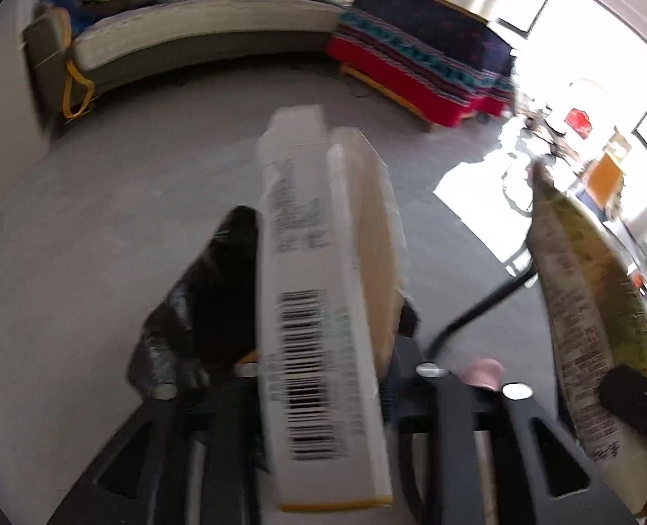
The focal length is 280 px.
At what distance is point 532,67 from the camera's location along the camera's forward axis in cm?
213.3

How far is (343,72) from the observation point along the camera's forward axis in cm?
142.5

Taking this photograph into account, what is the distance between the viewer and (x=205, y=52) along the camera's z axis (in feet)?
3.049

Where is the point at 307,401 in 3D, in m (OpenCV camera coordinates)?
(-0.004, 0.033, 0.062)

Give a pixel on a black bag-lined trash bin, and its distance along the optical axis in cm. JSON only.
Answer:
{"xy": [199, 301], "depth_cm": 41.6}

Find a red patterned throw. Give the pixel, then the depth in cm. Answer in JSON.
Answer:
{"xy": [432, 68], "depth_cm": 99.9}

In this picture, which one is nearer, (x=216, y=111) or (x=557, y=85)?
(x=216, y=111)

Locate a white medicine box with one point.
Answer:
[318,329]

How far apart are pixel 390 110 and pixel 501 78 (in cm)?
82.6

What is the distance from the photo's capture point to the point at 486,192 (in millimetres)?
1108

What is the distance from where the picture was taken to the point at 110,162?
695 millimetres

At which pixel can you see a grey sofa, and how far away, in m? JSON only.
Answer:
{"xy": [194, 41], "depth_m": 0.836}

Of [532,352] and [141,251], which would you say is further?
[532,352]

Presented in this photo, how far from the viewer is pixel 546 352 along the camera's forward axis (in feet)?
2.268

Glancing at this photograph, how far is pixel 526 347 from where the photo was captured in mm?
685

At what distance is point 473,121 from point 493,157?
45.3 centimetres

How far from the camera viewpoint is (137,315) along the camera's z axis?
499 millimetres

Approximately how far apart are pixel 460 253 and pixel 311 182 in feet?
2.838

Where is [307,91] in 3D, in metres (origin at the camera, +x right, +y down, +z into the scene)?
(-0.089, -0.826, 1.190)

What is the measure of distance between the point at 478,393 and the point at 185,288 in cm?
38.9

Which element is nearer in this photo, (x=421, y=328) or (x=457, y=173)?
(x=421, y=328)
